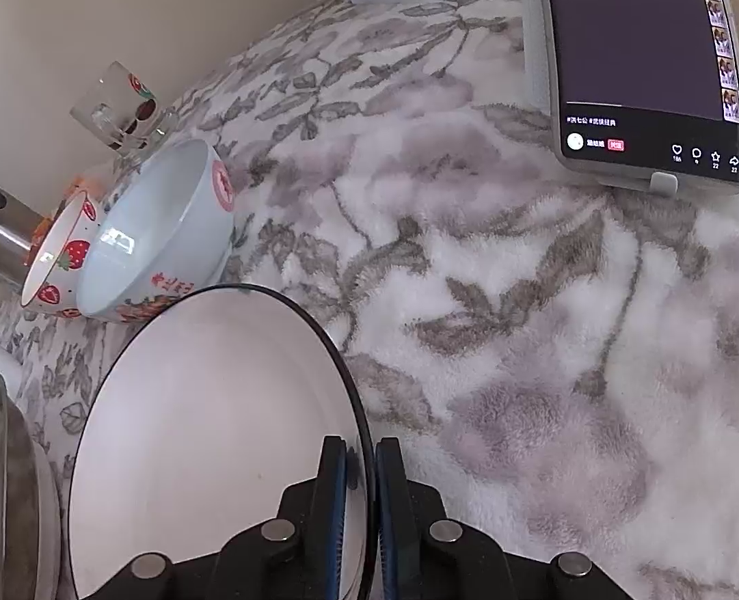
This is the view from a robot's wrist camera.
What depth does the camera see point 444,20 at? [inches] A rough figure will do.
~10 inches.
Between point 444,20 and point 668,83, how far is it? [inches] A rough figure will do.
~8 inches.
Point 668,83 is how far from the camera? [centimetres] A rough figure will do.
~10 centimetres.
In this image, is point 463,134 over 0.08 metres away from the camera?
Yep.
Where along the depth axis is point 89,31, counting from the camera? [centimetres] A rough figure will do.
~39 centimetres.
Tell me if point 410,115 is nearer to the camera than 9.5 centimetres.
Nope.
